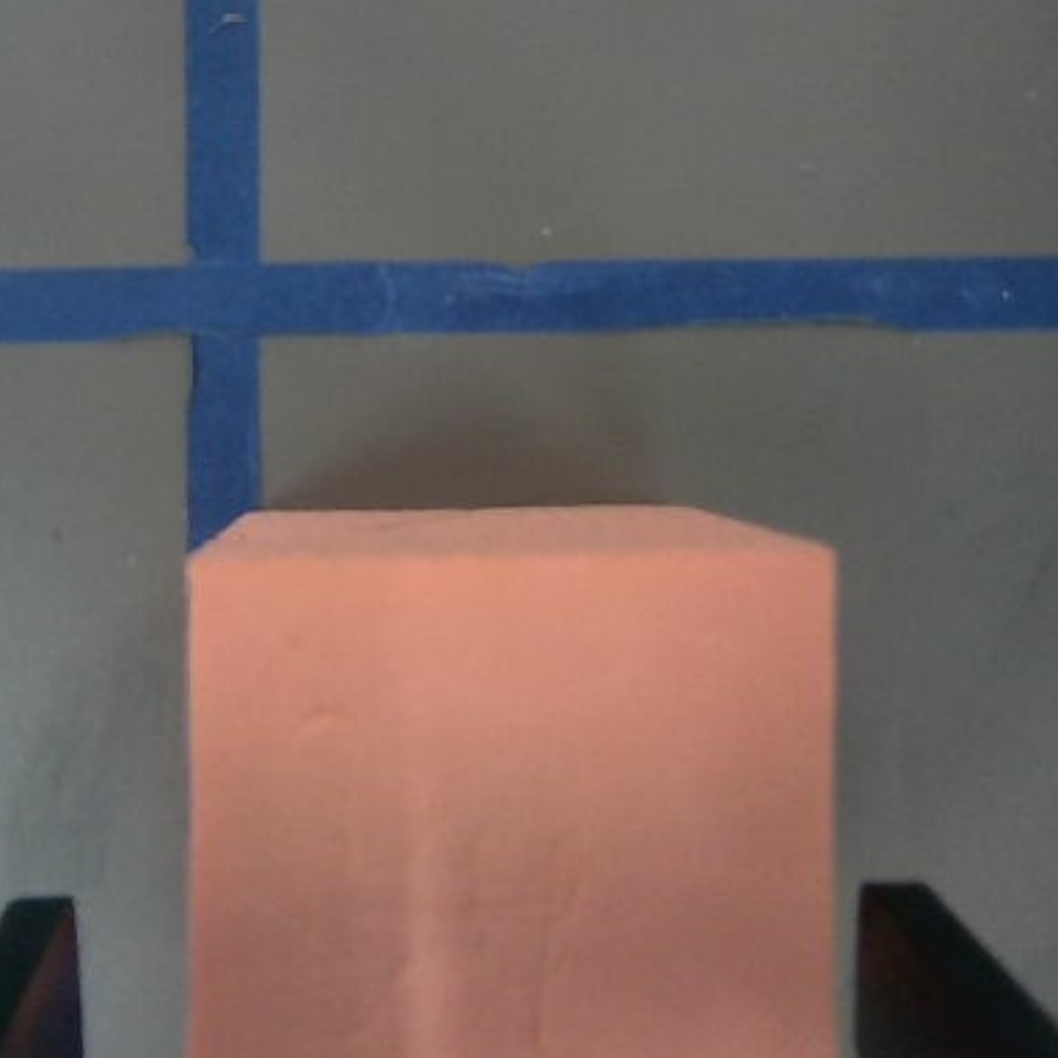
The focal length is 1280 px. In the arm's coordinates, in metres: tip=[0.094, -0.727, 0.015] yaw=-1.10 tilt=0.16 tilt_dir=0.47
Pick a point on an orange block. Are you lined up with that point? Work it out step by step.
Orange block: pixel (513, 855)
Spot straight below the gripper: (459, 919)
Error right in the image ≈ 0.002 m
Error up in the image ≈ 0.020 m
Image right, in the arm's axes = (cos(yaw), sin(yaw)) = (cos(-1.10), sin(-1.10)) = (0.454, -0.891)
Image up, in the arm's axes = (-sin(yaw), cos(yaw)) = (0.891, 0.454)
Move = error right × image right + error up × image up = 0.002 × (0.454, -0.891) + 0.020 × (0.891, 0.454) = (0.019, 0.007) m
Target = tip + move = (0.094, -0.727) + (0.019, 0.007) = (0.113, -0.720) m
Length of the move = √(0.019² + 0.007²) = 0.02025 m
Lined up (within 0.02 m)? 0.02025 ≥ 0.02, so no
